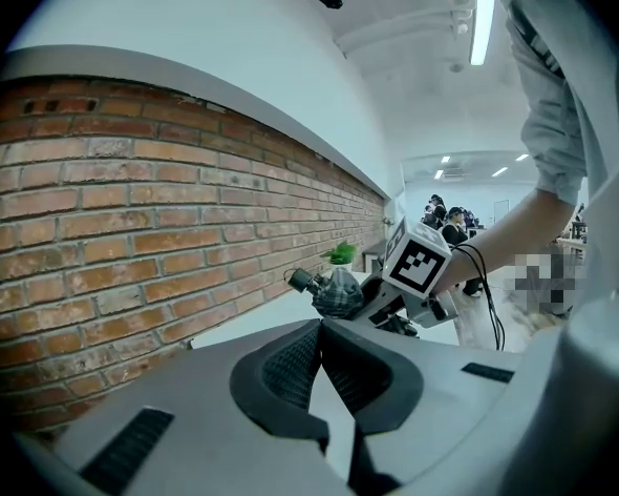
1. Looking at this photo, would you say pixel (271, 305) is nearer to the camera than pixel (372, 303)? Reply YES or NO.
NO.
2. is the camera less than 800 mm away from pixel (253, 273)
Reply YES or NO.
YES.
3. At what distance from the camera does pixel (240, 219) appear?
Around 515 mm.
